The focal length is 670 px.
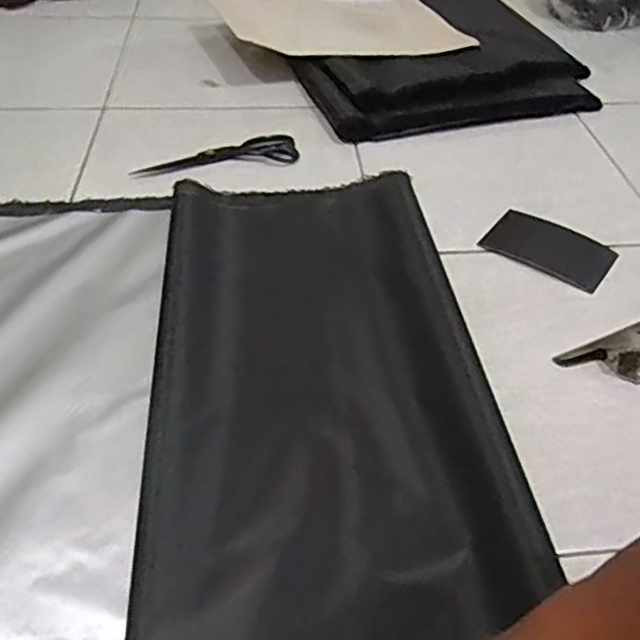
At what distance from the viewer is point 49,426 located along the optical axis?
64.4 cm

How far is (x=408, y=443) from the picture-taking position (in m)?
0.627

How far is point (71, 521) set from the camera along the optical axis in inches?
23.02

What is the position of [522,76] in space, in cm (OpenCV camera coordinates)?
(36.0, -43.3, 115.2)

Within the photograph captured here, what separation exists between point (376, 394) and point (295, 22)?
0.925 m

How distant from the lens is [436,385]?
672 mm

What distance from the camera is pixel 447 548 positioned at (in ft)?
1.837

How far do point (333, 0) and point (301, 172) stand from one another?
613 millimetres

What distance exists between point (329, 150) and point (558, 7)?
0.791 meters

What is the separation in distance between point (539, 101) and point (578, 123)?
0.254 ft

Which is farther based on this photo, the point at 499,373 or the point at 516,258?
the point at 516,258

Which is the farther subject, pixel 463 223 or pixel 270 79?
pixel 270 79

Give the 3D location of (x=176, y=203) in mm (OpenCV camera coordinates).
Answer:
(-186, -152, 877)

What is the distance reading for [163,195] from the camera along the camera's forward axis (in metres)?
0.904

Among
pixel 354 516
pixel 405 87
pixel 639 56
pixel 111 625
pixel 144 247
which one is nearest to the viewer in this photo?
pixel 111 625

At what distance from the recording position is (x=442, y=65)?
123.9 cm

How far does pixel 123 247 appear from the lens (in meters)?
0.826

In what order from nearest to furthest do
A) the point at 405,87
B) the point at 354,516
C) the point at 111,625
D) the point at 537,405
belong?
the point at 111,625 < the point at 354,516 < the point at 537,405 < the point at 405,87

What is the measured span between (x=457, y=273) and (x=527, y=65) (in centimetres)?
57.7

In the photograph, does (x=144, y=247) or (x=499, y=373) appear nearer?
(x=499, y=373)

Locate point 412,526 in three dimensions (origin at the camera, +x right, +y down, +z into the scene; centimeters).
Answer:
(7.8, 17.2, 57.5)

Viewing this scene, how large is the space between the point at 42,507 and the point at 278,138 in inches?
24.93

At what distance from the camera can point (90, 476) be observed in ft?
2.004
